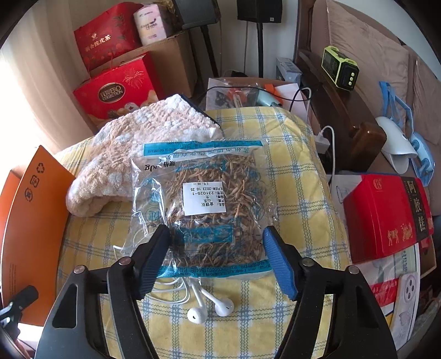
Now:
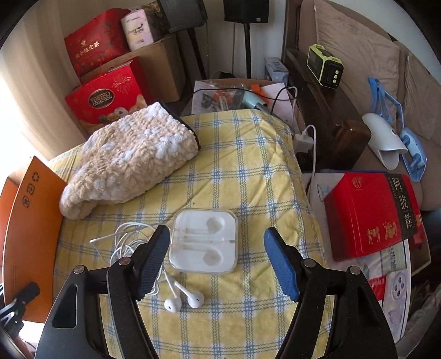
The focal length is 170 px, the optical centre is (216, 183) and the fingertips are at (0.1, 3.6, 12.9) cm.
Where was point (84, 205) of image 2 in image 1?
[94, 202]
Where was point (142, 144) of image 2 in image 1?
[163, 137]
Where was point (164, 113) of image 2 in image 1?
[185, 105]
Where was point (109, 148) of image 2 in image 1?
[125, 140]
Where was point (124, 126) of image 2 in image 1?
[141, 118]
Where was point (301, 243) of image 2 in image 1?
[332, 244]
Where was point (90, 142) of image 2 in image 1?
[102, 133]
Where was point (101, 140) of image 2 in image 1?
[114, 132]
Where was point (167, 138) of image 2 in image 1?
[192, 130]
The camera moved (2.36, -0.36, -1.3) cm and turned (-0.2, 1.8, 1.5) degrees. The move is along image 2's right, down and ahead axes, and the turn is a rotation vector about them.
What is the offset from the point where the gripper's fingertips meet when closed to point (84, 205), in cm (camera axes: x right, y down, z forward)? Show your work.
In image 1: (94, 202)
Lens distortion: too large to triangulate
Depth ≈ 15.6 cm
Right of the camera ≈ -15.8 cm
Down from the camera ≈ 2.7 cm
Offset = (right, down, depth) - fingertips = (-15.8, 2.7, 15.6) - (0.1, 3.6, 12.9) = (-15.9, -0.9, 2.7) cm
Between the fingers? no
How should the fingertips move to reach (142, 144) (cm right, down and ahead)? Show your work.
In image 1: (163, 137)
Lens distortion: too large to triangulate
Depth ≈ 18.0 cm
Right of the camera ≈ -8.6 cm
Down from the camera ≈ -4.4 cm
Offset = (right, down, depth) - fingertips = (-8.6, -4.4, 18.0) - (0.1, 3.6, 12.9) = (-8.7, -8.0, 5.1) cm
Between the fingers? no
